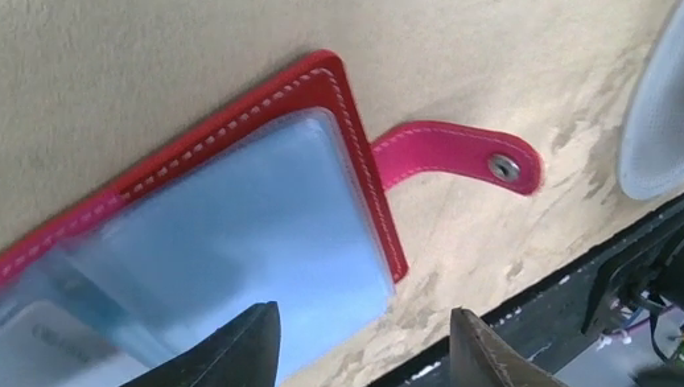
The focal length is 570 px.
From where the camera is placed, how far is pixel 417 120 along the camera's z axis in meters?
0.176

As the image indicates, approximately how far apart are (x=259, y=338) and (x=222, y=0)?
0.231 ft

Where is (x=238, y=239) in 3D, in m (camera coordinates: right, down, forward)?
(-0.025, 0.012, 0.144)

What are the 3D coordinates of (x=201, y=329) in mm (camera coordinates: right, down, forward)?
(-37, 36, 153)

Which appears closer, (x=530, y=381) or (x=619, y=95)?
(x=530, y=381)

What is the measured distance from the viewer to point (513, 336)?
328mm

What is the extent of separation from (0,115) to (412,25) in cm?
9.8

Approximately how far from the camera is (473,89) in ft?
0.606

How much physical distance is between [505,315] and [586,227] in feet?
0.234

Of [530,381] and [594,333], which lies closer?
[530,381]

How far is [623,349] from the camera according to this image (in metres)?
0.495

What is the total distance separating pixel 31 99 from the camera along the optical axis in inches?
4.28

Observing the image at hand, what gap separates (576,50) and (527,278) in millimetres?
140

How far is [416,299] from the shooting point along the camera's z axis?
239mm

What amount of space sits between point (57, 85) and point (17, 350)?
0.185 ft

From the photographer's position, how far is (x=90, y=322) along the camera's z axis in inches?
5.15

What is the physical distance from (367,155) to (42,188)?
7.8 cm

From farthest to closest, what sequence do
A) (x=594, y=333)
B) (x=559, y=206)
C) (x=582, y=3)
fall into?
(x=594, y=333) > (x=559, y=206) > (x=582, y=3)

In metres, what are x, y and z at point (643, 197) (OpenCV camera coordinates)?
(0.189, 0.002, 0.339)

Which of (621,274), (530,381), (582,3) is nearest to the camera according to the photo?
(530,381)

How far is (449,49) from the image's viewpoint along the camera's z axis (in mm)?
167

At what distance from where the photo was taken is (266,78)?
136 mm

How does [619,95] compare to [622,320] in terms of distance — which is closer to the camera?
[619,95]
